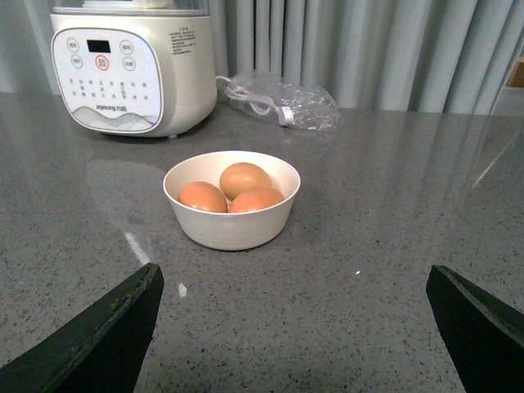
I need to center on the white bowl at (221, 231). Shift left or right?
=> Left
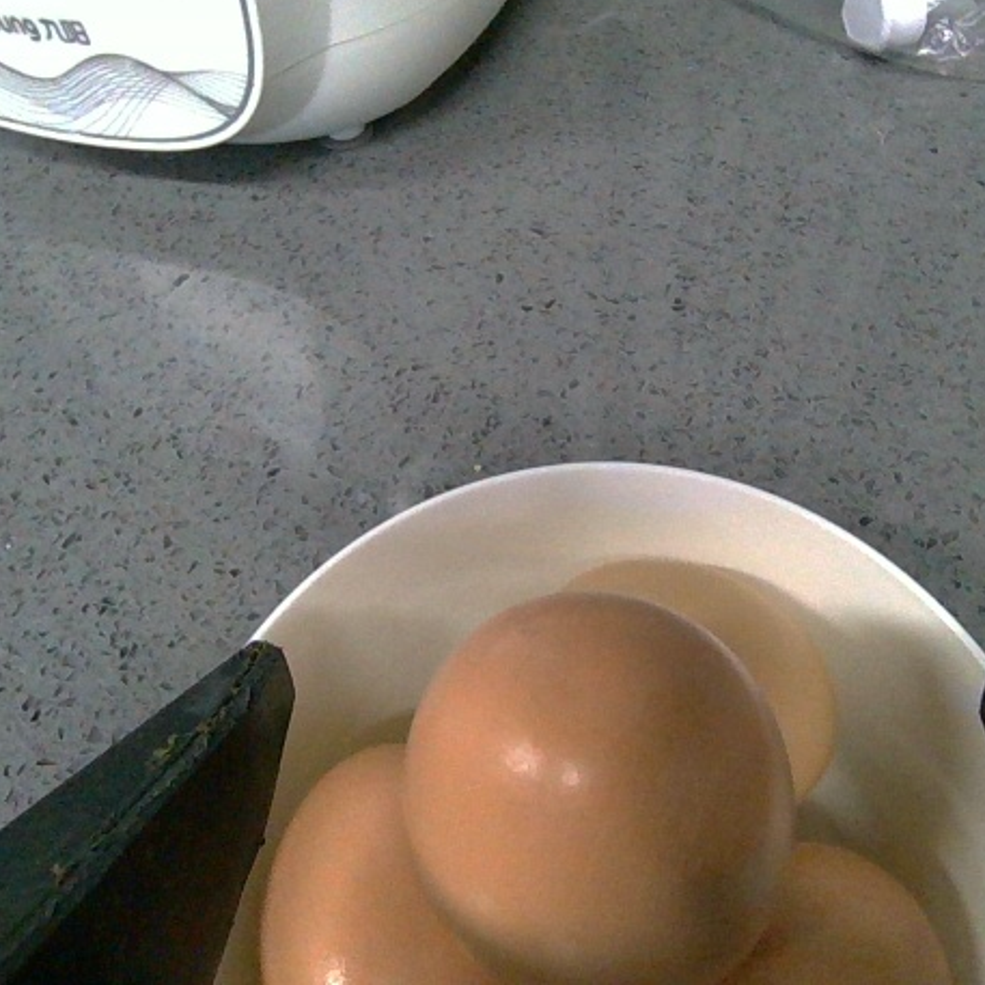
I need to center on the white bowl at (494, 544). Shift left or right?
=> Left
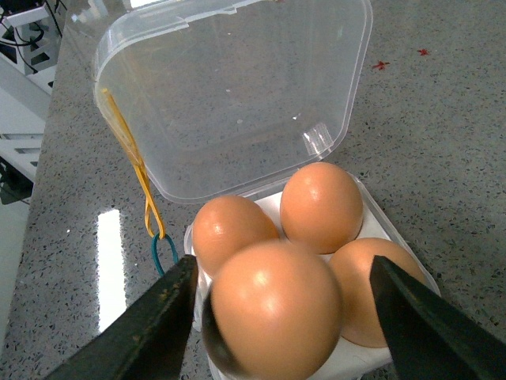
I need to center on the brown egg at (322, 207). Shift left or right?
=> Right
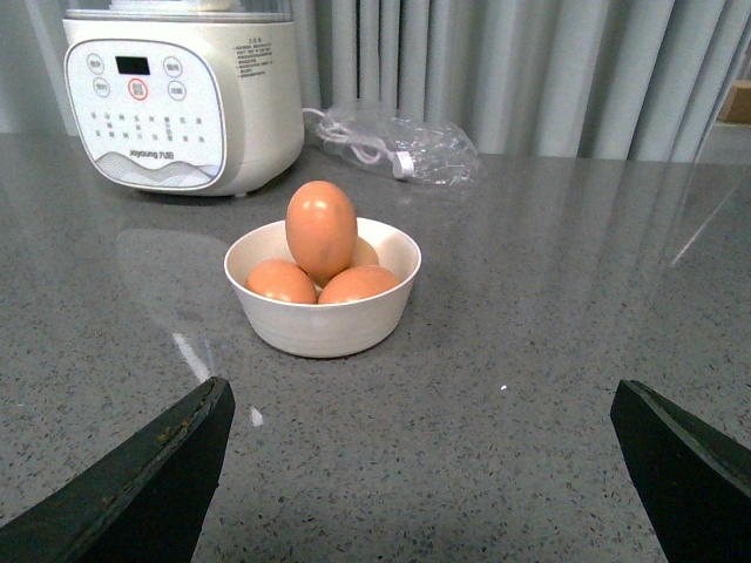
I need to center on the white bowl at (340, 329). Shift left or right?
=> Left
